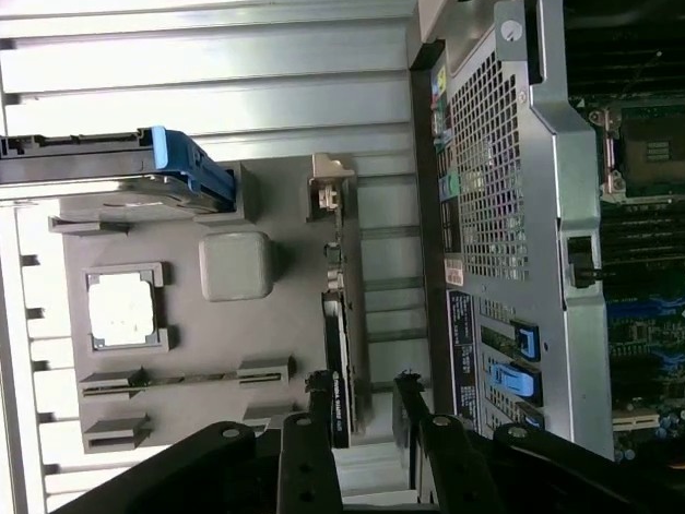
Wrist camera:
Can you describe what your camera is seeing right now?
A black gripper is reaching over a grey fixture holding computer parts on a ridged metal surface, with an open metal computer case on the right.

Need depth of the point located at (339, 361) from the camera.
24.7 cm

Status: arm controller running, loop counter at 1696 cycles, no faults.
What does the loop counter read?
1696 cycles

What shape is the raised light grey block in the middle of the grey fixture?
A square with rounded corners

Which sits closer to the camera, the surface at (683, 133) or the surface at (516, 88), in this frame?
the surface at (516, 88)

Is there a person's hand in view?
No, there isn't a person's hand in view.

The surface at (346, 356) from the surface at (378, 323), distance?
8.4 cm

